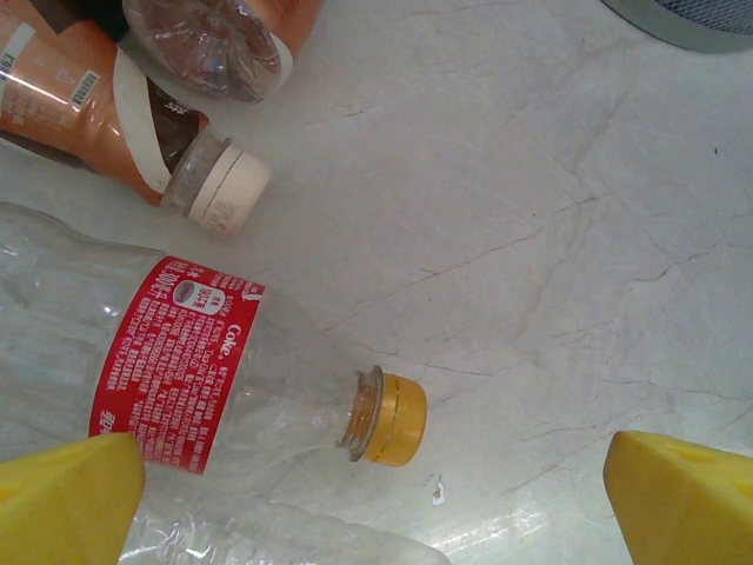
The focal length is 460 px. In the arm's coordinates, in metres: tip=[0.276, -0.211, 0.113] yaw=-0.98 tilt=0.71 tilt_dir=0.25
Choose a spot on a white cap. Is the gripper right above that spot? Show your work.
White cap: pixel (237, 181)
Spot straight below the gripper: (325, 431)
Gap right in the picture ≈ -0.031 m
Gap up in the picture ≈ 0.082 m
Picture right, in the arm's axes = (cos(yaw), sin(yaw)) = (cos(-0.98), sin(-0.98)) = (0.557, -0.830)
Picture up, in the arm's axes = (-sin(yaw), cos(yaw)) = (0.830, 0.557)
Move = gap right · picture right + gap up · picture up = -0.031 · (0.557, -0.830) + 0.082 · (0.830, 0.557) = (0.051, 0.071) m
New position = tip + move = (0.276, -0.211) + (0.051, 0.071) = (0.327, -0.140) m
Length of the move = √(0.051² + 0.071²) = 0.087 m
Lined up (within 0.02 m)? 0.087 ≥ 0.02, so no
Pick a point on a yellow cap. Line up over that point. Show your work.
Yellow cap: pixel (398, 430)
Spot straight below the gripper: (325, 431)
Gap right in the picture ≈ 0.022 m
Gap up in the picture ≈ -0.001 m
Picture right, in the arm's axes = (cos(yaw), sin(yaw)) = (cos(-0.98), sin(-0.98)) = (0.557, -0.830)
Picture up, in the arm's axes = (-sin(yaw), cos(yaw)) = (0.830, 0.557)
Move = gap right · picture right + gap up · picture up = 0.022 · (0.557, -0.830) + (-0.001) · (0.830, 0.557) = (0.011, -0.019) m
New position = tip + move = (0.276, -0.211) + (0.011, -0.019) = (0.287, -0.230) m
Length of the move = √(0.011² + (-0.019)²) = 0.022 m
Lined up to begin with (within 0.02 m)? 0.022 ≥ 0.02, so no
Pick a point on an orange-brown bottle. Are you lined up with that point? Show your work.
Orange-brown bottle: pixel (226, 47)
Spot straight below the gripper: (325, 431)
Gap right in the picture ≈ -0.036 m
Gap up in the picture ≈ 0.129 m
Picture right, in the arm's axes = (cos(yaw), sin(yaw)) = (cos(-0.98), sin(-0.98)) = (0.557, -0.830)
Picture up, in the arm's axes = (-sin(yaw), cos(yaw)) = (0.830, 0.557)
Move = gap right · picture right + gap up · picture up = -0.036 · (0.557, -0.830) + 0.129 · (0.830, 0.557) = (0.087, 0.102) m
New position = tip + move = (0.276, -0.211) + (0.087, 0.102) = (0.363, -0.109) m
Length of the move = √(0.087² + 0.102²) = 0.134 m
Lined up (within 0.02 m)? 0.134 ≥ 0.02, so no
